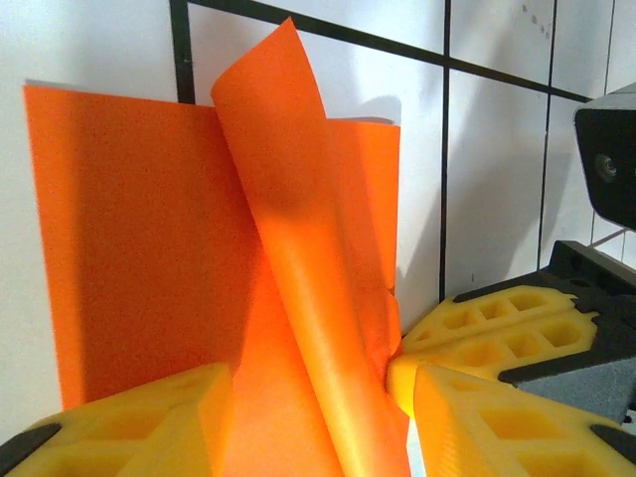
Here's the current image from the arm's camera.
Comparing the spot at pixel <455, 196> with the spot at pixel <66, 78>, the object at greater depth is the spot at pixel <455, 196>.
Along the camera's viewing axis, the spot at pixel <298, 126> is 80 mm out.
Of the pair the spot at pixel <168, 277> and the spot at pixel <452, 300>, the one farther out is the spot at pixel <452, 300>.
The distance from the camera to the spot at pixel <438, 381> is 80 mm.
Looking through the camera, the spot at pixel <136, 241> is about 79 mm away.
